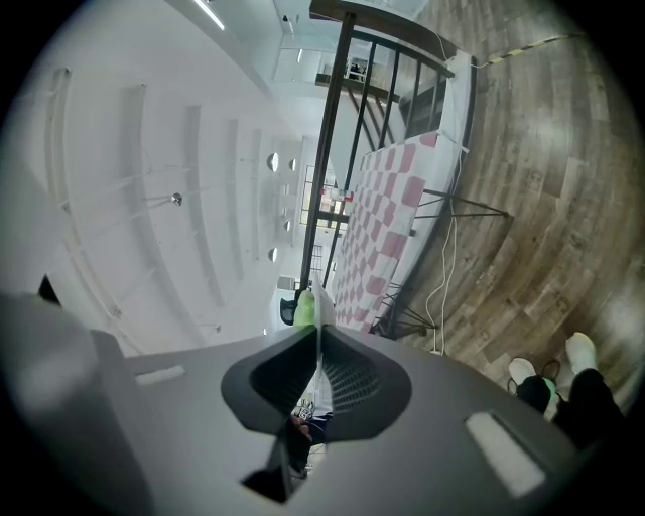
the point at [435, 350] camera depth - 91.7 centimeters
the point at [420, 179] z distance from camera - 38.1 centimeters
camera range to the point at [330, 192] - 89.2 centimeters
the point at [414, 269]/the point at [229, 137] farther from lens - the point at [229, 137]
distance to the point at [211, 315] minus distance to the point at [321, 158] - 274.9 centimeters
d(the point at [321, 158], the point at [211, 315]) - 488.9 centimeters
